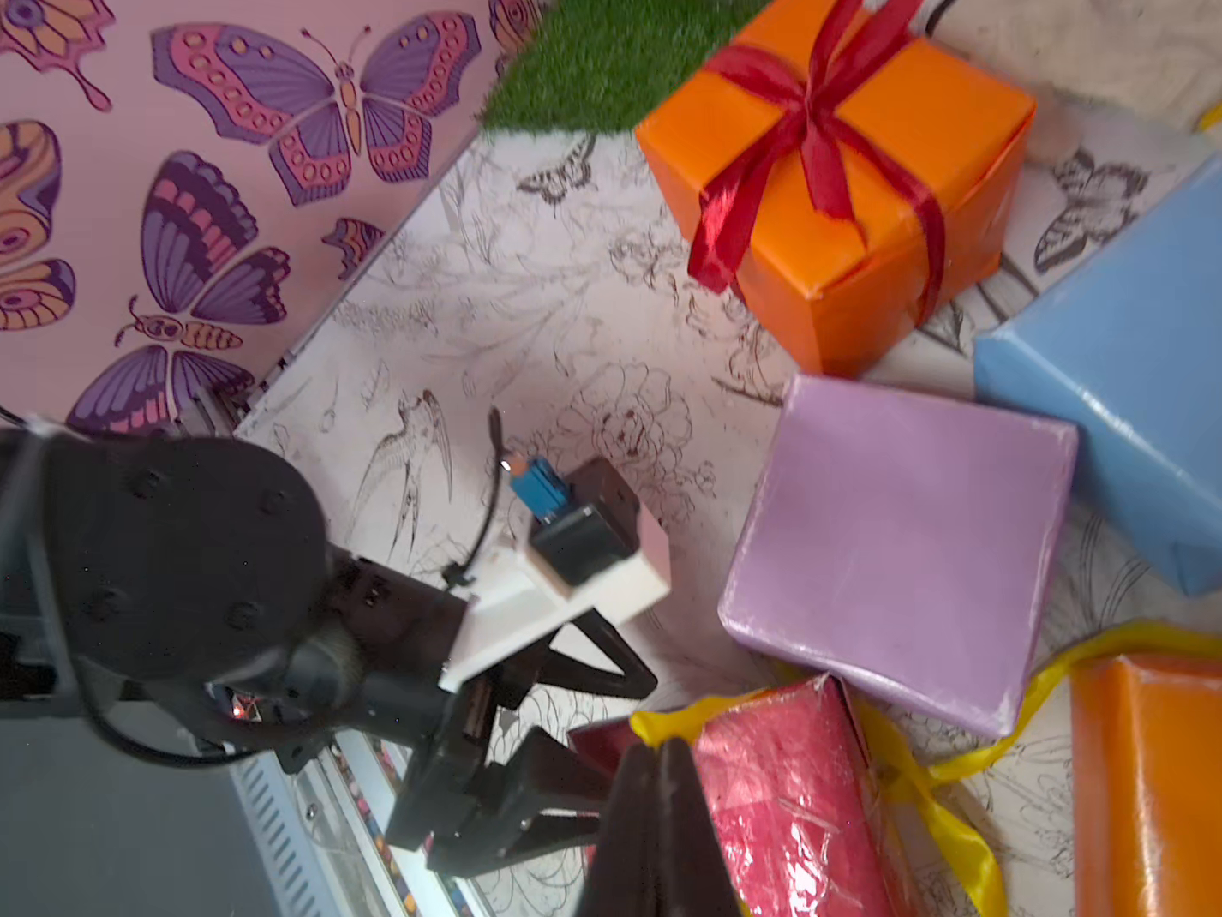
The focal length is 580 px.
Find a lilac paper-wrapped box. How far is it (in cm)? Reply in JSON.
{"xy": [887, 580], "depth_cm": 26.1}
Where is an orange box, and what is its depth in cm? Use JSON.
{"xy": [830, 291], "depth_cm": 28.8}
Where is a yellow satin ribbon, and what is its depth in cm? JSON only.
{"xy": [910, 784], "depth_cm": 28.6}
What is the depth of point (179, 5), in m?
0.471
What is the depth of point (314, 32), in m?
0.540
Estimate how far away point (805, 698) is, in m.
0.258
